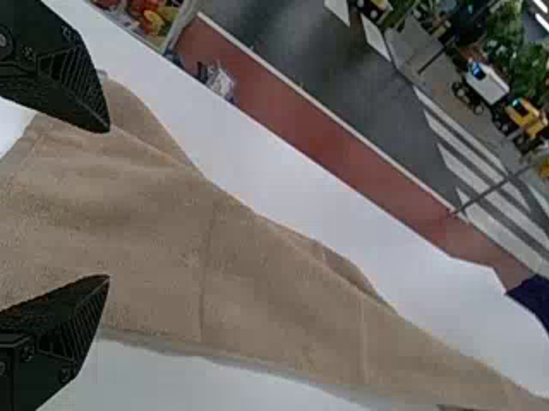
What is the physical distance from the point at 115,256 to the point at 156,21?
1.335 metres

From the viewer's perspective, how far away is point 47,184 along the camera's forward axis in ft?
1.029

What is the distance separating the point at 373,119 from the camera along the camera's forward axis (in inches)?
151.58

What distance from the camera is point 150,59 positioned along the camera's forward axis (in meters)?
0.520

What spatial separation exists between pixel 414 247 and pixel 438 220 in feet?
9.143

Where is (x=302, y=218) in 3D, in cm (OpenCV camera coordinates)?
(3.8, 1.8, 52.5)

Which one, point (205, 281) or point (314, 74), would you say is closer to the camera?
point (205, 281)

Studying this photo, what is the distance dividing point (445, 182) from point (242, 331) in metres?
4.105

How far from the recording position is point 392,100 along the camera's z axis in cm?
477.3

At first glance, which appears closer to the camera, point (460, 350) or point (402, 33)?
point (460, 350)

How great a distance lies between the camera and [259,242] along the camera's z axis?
426 mm

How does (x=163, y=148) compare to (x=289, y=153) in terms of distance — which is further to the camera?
(x=289, y=153)

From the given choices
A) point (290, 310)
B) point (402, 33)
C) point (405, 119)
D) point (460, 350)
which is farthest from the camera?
point (402, 33)

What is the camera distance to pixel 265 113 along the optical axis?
2.461 m

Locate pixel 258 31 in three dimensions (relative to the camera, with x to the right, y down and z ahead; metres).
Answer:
(-0.155, -1.595, 3.379)

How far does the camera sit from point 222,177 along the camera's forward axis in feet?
1.537

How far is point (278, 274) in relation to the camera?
1.395 ft

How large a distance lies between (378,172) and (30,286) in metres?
3.008

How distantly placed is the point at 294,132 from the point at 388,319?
85.48 inches

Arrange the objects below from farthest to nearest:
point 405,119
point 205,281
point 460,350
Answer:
1. point 405,119
2. point 460,350
3. point 205,281

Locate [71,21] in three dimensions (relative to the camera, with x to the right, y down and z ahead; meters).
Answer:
(-0.266, -0.241, 0.462)

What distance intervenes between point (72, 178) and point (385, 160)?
322.4 centimetres

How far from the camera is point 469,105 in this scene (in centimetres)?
786.1
